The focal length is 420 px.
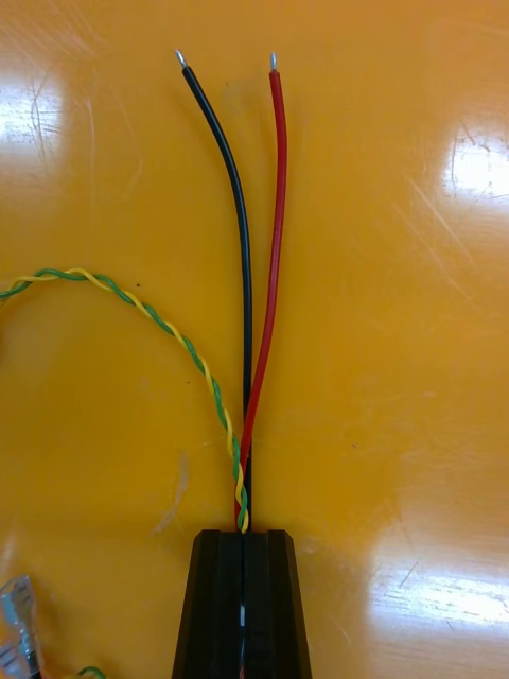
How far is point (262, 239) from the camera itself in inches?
3.44

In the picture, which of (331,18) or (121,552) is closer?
(331,18)

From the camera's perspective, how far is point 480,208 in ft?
0.281

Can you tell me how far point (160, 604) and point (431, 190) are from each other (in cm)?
11.4

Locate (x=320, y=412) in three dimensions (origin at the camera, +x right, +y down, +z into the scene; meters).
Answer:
(0.017, 0.016, 0.094)

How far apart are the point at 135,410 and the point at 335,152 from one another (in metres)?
0.070

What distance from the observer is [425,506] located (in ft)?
0.320

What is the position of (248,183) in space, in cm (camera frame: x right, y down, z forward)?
(0.1, -3.2, 8.5)

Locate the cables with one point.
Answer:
(274,267)

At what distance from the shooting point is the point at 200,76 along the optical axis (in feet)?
0.269

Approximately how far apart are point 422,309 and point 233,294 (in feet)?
0.133

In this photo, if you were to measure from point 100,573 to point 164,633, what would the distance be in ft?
0.076

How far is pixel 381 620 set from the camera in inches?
4.06

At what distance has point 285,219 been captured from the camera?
0.087 metres

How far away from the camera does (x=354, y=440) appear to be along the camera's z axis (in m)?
0.095

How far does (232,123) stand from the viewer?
83mm
